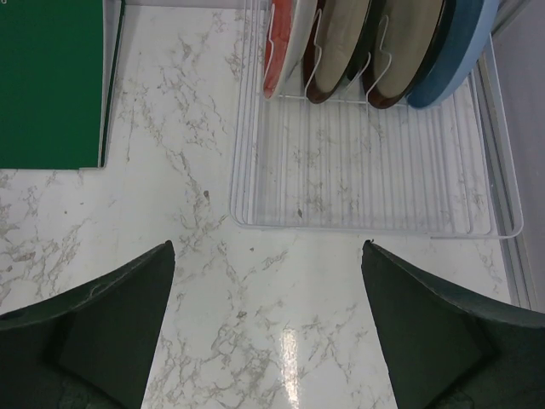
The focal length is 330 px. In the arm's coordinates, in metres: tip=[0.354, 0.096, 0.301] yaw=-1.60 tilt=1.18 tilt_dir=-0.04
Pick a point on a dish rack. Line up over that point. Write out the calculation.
Dish rack: at (339, 164)
Spot straight below the gripper: (259, 291)
Error right in the picture ~ 0.112 m
Error up in the picture ~ 0.175 m
Picture right, in the arm's axes = (cos(yaw), sin(yaw)) = (cos(-1.60), sin(-1.60)) = (-0.029, -1.000)
Picture up, in the arm's axes = (-sin(yaw), cos(yaw)) = (1.000, -0.029)
Move = error right * picture right + error up * picture up = 0.112 * (-0.029, -1.000) + 0.175 * (1.000, -0.029) = (0.172, -0.117) m
Target = tip + move = (0.354, 0.096) + (0.172, -0.117) = (0.526, -0.021) m
Distance to move = sqrt(0.172**2 + (-0.117)**2) = 0.208 m
Lined up before moving (within 0.02 m)? 0.208 >= 0.02, so no
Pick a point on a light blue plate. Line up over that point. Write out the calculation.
Light blue plate: at (473, 19)
Spot straight below the gripper: (259, 291)
Error right in the picture ~ 0.212 m
Error up in the picture ~ 0.254 m
Picture right, in the arm's axes = (cos(yaw), sin(yaw)) = (cos(-1.60), sin(-1.60)) = (-0.029, -1.000)
Picture up, in the arm's axes = (-sin(yaw), cos(yaw)) = (1.000, -0.029)
Move = error right * picture right + error up * picture up = 0.212 * (-0.029, -1.000) + 0.254 * (1.000, -0.029) = (0.248, -0.219) m
Target = tip + move = (0.354, 0.096) + (0.248, -0.219) = (0.602, -0.123) m
Distance to move = sqrt(0.248**2 + (-0.219)**2) = 0.331 m
Lined up before moving (within 0.02 m)? 0.331 >= 0.02, so no
